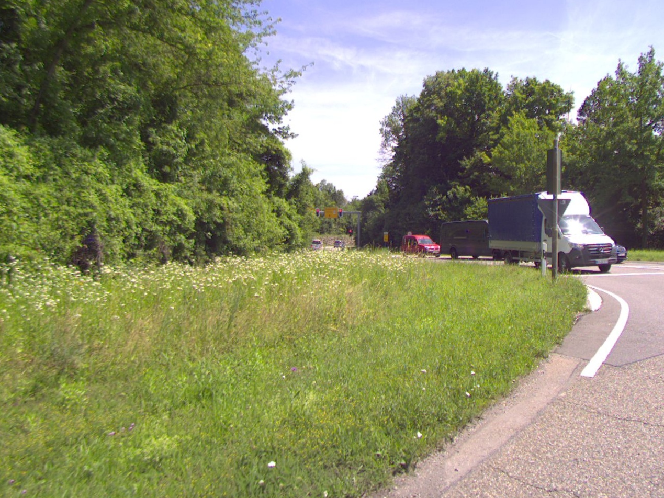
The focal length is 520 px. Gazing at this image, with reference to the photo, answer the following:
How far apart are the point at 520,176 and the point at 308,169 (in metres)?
30.7

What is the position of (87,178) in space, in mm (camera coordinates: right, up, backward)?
(-5293, 1483, -11453)

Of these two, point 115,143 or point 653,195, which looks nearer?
point 115,143

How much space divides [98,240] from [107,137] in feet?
10.1

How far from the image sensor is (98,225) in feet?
36.0

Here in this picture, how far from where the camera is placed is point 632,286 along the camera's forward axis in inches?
534

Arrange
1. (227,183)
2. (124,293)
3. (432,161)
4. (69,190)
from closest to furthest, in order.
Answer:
(124,293)
(69,190)
(227,183)
(432,161)

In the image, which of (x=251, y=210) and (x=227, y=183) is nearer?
(x=227, y=183)

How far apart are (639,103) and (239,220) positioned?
3696 centimetres

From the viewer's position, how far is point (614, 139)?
159ft

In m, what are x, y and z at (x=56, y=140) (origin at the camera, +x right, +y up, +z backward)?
(-6.11, 2.32, -11.73)

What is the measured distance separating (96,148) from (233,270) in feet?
17.6

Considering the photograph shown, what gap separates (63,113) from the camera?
44.1 ft

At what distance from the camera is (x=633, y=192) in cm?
4770

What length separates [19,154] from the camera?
1043cm

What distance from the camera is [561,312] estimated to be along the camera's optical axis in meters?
7.70

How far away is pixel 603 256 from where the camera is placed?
18.7 m

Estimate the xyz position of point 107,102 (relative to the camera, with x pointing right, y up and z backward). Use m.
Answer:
(-6.41, 4.02, -14.98)

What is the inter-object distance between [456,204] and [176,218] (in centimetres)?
5193

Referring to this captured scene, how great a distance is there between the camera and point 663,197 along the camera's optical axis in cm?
4463

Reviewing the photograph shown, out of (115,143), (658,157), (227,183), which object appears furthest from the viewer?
(658,157)

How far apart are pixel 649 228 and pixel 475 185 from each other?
803 inches

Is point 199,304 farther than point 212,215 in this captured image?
No
